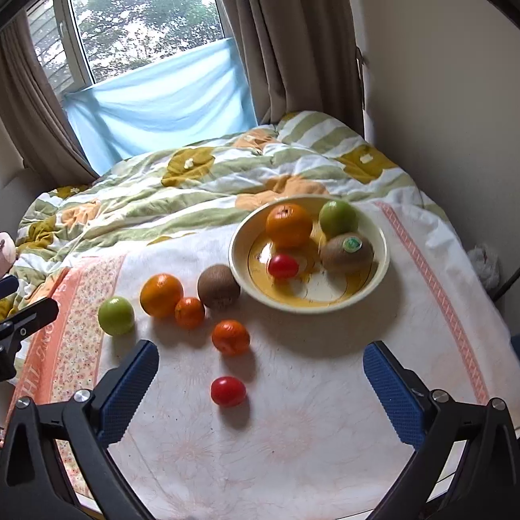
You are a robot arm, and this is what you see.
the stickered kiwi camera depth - 26 cm
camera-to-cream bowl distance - 27 cm
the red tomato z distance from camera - 28 cm
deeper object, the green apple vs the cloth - the green apple
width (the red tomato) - 4 cm
